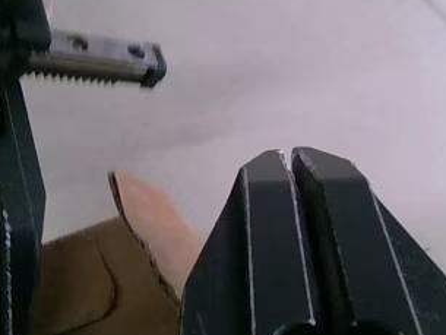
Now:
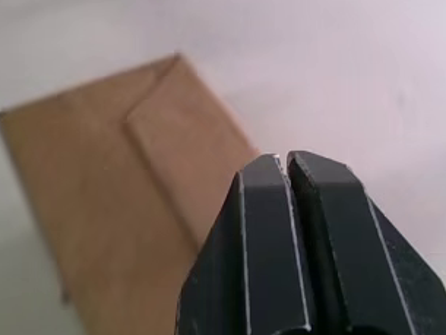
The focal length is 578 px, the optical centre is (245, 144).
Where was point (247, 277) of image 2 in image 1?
on the gripper
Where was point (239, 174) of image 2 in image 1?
on the gripper
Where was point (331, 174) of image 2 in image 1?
on the gripper
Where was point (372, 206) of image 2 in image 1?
on the gripper
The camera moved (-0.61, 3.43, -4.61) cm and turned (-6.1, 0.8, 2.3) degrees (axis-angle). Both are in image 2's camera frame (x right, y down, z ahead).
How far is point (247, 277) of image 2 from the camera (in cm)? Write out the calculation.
Match in image 1: it moves with the camera, so can't triangulate
Depth by eye ≈ 6.4 cm
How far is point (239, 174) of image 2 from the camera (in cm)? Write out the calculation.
Match in image 1: it moves with the camera, so can't triangulate
Depth by eye ≈ 8.3 cm
